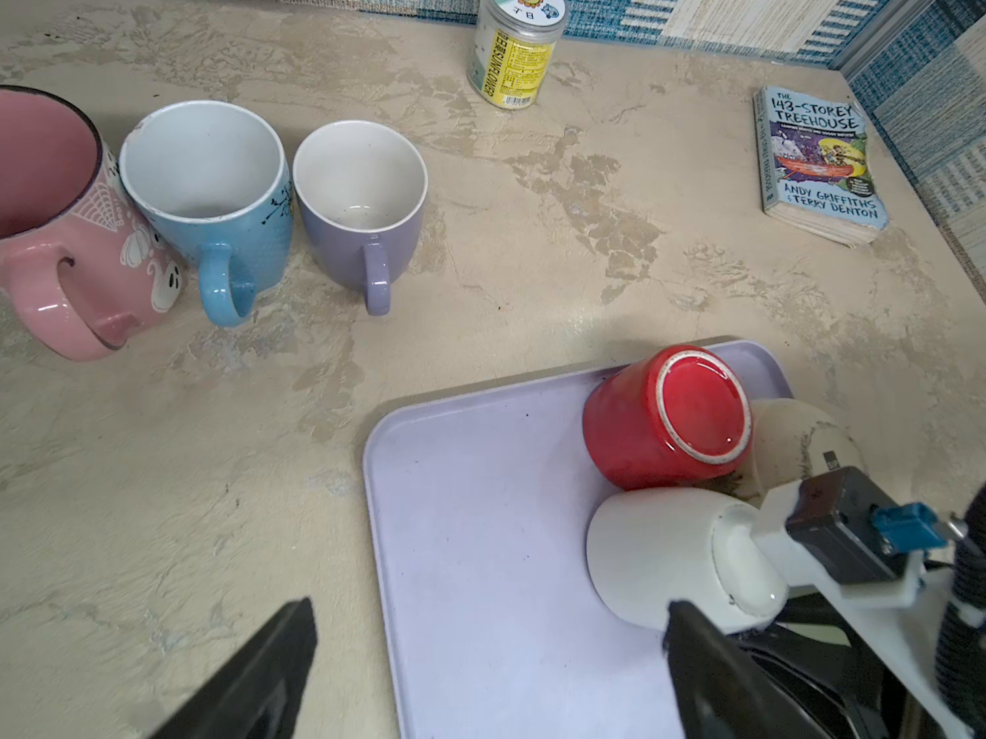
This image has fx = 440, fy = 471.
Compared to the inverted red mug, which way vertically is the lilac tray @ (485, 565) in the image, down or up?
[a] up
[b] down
b
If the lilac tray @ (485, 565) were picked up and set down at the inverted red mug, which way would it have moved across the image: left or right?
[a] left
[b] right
b
